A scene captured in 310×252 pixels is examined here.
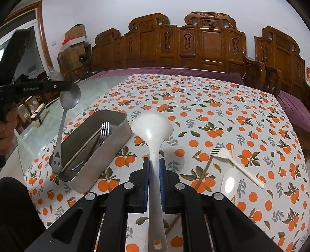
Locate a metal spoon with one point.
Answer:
[63, 120]

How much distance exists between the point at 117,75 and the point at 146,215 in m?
1.35

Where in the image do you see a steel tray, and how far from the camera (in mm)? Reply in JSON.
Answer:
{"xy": [106, 154], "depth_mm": 236}

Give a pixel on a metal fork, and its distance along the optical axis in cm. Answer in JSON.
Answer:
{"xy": [105, 129], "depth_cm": 32.8}

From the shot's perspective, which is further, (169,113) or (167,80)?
(167,80)

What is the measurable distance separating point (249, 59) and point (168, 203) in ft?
3.68

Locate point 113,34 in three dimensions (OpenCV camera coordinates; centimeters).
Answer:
(-57.1, -128.7, 131.5)

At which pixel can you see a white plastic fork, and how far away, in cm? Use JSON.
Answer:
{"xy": [235, 164], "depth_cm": 19.5}

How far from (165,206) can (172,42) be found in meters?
1.39

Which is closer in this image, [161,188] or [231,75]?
[161,188]

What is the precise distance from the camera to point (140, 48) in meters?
1.27

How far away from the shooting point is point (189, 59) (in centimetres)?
108.7

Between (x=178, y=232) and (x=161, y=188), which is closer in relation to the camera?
(x=161, y=188)

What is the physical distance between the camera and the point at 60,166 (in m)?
0.14

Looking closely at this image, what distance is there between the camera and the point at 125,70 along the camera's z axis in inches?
52.83

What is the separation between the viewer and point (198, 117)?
1.097 feet

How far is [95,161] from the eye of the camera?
21.1cm

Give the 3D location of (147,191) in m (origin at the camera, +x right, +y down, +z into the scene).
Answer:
(-0.005, 0.044, 0.076)

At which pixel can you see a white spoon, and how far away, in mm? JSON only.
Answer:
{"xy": [230, 181], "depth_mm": 174}

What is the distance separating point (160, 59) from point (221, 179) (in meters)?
1.33

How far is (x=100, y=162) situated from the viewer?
0.22 meters

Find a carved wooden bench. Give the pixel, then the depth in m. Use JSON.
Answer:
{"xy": [194, 43], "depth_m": 0.989}

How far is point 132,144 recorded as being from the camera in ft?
0.94
